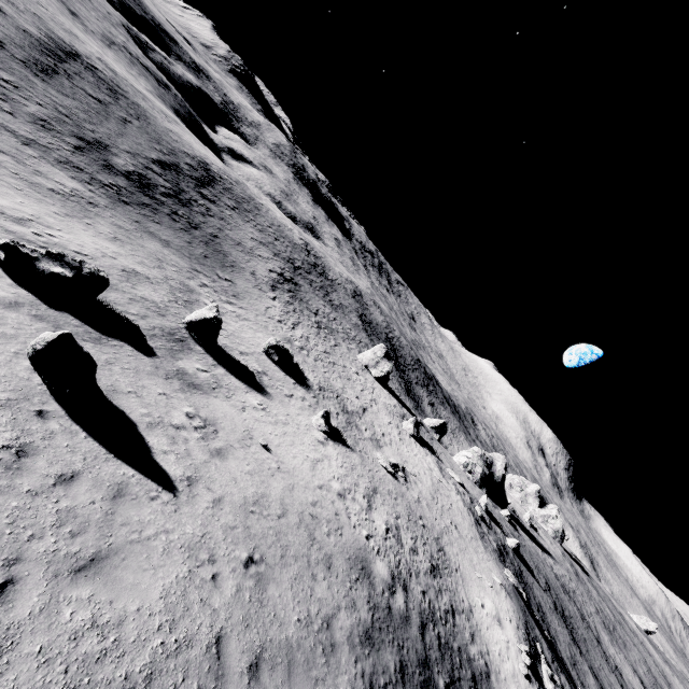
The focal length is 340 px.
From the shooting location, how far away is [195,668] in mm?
6645

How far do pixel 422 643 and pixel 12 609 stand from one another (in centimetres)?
1410

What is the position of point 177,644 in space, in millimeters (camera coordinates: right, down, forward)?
(-3255, 5830, 6699)

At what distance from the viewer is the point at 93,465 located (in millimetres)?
8250

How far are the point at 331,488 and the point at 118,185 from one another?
31.3 metres

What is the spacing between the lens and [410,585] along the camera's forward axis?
53.3 feet

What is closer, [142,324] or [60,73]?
[142,324]

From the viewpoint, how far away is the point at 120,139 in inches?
1417

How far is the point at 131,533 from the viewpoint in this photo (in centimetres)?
770

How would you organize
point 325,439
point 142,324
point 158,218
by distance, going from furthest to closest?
point 158,218
point 325,439
point 142,324

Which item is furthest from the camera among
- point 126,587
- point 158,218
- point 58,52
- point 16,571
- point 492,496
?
point 492,496

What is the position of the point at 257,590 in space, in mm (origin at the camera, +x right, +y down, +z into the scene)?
(-2301, 6533, 9148)

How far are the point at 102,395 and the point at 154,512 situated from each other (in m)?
4.29

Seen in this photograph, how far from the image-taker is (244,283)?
133ft

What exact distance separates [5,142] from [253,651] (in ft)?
97.5

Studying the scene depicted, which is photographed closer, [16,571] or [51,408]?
[16,571]

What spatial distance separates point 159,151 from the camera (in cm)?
4309

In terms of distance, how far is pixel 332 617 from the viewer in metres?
10.6

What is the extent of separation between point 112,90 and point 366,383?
160ft

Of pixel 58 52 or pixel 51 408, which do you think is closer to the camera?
pixel 51 408

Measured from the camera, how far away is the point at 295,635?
9.02 metres

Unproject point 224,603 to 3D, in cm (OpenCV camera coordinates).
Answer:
(-283, 610, 812)

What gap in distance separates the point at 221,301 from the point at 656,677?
112705 millimetres
